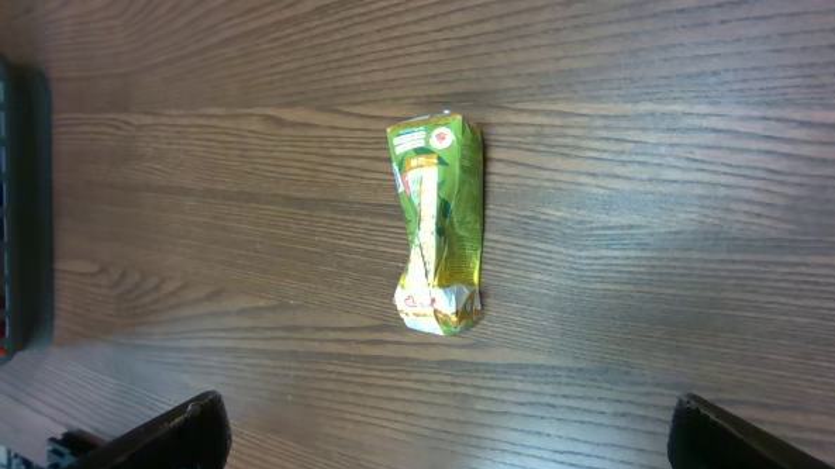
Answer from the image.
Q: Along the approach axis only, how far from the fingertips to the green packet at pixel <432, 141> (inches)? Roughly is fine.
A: Approx. 8 in
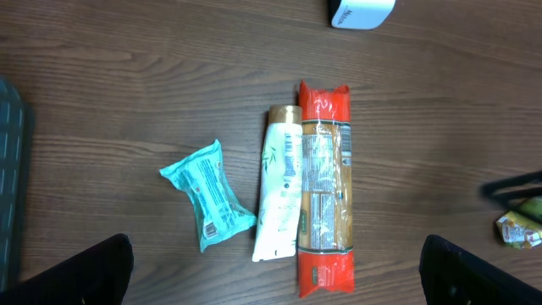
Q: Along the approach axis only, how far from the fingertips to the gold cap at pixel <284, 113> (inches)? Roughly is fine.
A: Approx. 11 in
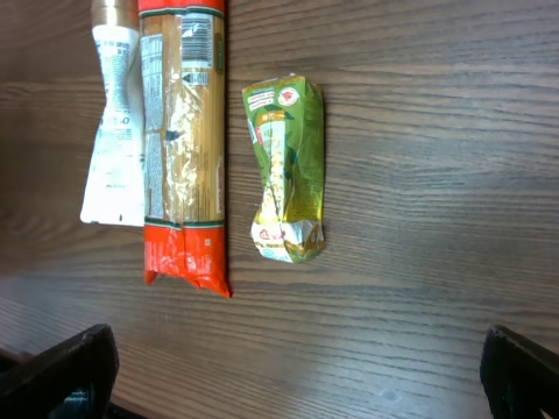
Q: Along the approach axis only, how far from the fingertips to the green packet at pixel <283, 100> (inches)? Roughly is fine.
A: Approx. 8 in
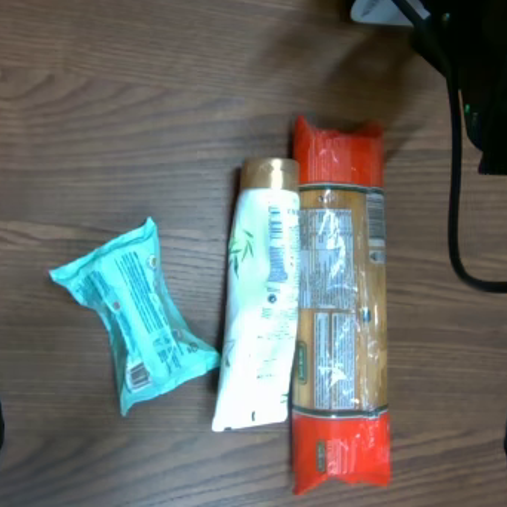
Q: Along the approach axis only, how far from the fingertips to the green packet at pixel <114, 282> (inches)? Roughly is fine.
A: Approx. 9 in
